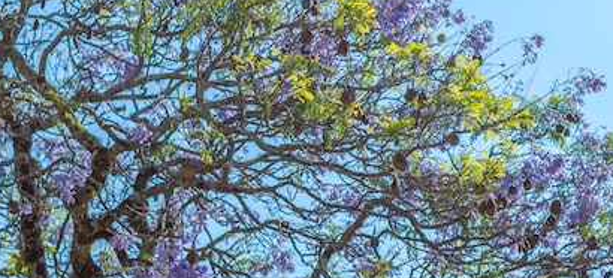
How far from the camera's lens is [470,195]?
686cm

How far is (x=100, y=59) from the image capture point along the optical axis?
27.6 ft

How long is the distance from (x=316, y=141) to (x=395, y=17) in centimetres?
140

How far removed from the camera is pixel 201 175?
7295 millimetres

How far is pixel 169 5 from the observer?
792cm

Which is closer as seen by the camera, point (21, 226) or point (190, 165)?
point (190, 165)

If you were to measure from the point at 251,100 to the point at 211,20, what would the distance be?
503 millimetres

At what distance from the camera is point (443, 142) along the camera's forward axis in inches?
264

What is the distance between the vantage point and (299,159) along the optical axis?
6.83 metres

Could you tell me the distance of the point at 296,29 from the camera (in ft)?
25.1

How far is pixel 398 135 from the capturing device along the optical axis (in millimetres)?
6603

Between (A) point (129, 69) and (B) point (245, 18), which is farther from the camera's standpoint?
(A) point (129, 69)

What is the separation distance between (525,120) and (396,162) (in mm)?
728

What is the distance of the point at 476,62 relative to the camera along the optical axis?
6.62 meters

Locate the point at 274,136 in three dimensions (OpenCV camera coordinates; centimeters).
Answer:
(-18, -1, 703)

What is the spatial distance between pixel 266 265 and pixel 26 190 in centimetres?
159

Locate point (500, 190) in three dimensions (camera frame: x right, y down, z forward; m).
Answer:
(1.05, 0.28, 6.90)

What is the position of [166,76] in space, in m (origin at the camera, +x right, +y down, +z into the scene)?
(-0.81, -0.36, 7.39)

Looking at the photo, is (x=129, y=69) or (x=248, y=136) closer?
(x=248, y=136)

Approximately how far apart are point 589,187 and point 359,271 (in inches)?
57.2

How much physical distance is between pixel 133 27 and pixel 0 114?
99cm
